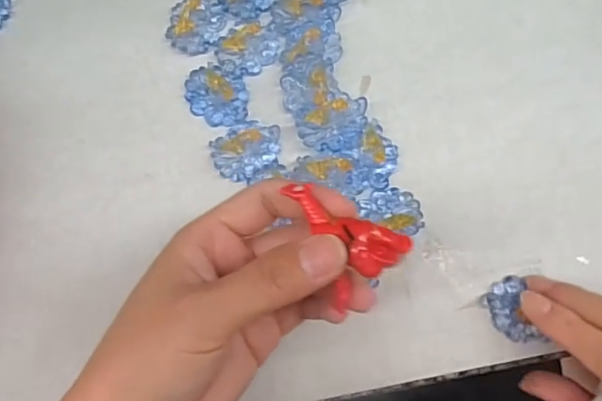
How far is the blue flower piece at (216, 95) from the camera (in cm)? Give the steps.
Endpoints: (184, 95), (248, 96)
Real span ~ 3.5 cm
Apparent span = sqrt((248 - 184)**2 + (96 - 95)**2) = 64 px
Focal length ~ 500 px
Depth = focal length * real span / apparent span = 500 * 3.5 / 64 = 27.3 cm
